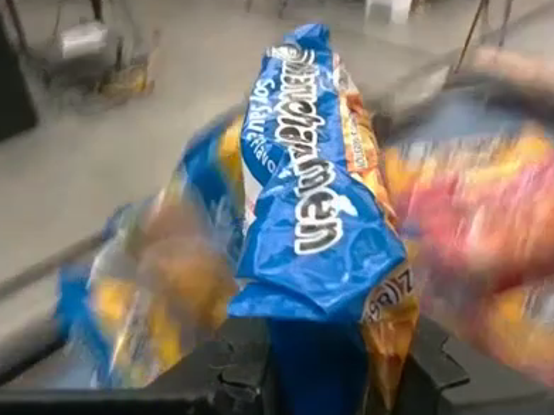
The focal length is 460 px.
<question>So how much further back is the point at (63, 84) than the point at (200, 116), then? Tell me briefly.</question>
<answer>Around 0.382 m, I think.</answer>
